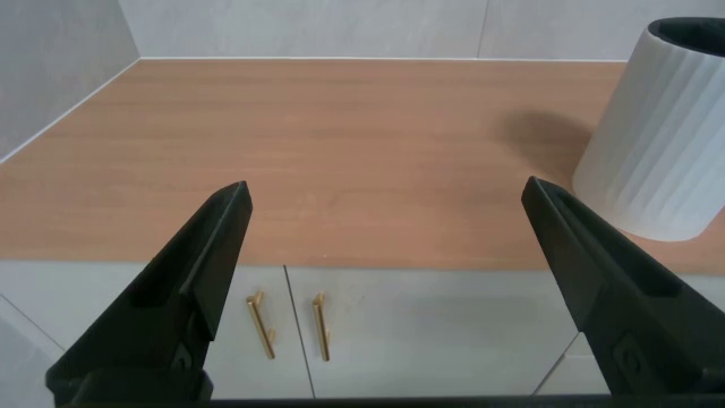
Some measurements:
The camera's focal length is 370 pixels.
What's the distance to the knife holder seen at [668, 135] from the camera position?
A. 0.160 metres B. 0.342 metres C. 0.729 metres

B

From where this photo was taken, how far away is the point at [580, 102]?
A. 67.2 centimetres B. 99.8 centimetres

A

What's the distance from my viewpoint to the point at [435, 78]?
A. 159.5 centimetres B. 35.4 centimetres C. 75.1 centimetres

C

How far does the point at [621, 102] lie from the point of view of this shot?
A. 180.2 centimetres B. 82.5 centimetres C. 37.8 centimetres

C

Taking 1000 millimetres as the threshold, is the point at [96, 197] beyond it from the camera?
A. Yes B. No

B

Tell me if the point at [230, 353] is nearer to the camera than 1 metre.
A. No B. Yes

B

